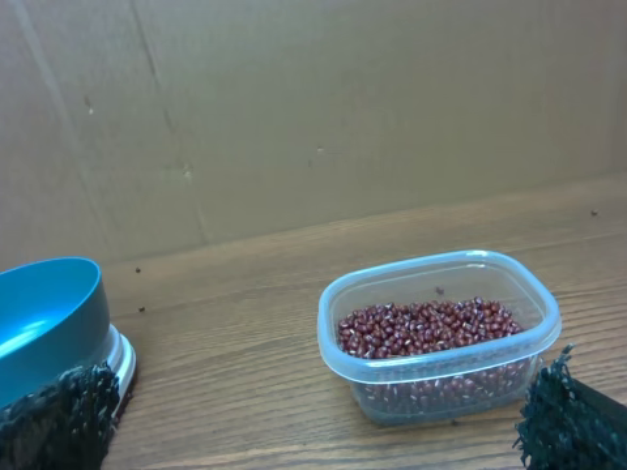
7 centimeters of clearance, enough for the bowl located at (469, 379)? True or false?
false
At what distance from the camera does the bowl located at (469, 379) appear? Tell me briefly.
Seen from the camera, the bowl located at (469, 379) lies at a depth of 26.2 centimeters.
